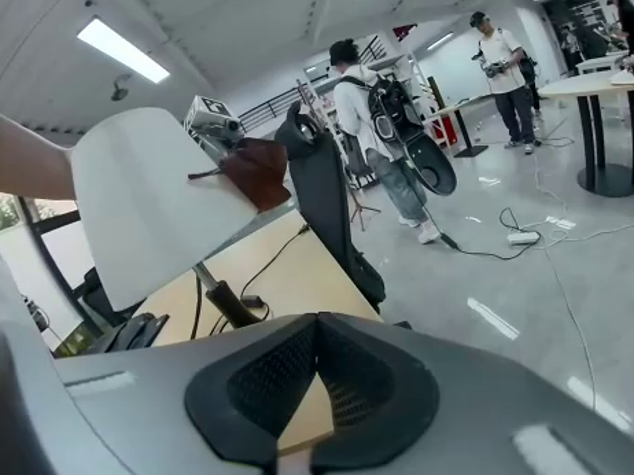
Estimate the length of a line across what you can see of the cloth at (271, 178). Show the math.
Actual span ≈ 9.0 cm
Opposite edges: (239, 146), (290, 197)
Span in pixels = √((290 − 239)² + (197 − 146)²) = 72 px
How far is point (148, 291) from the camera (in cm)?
13.6
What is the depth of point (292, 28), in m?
2.62
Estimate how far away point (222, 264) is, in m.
0.82
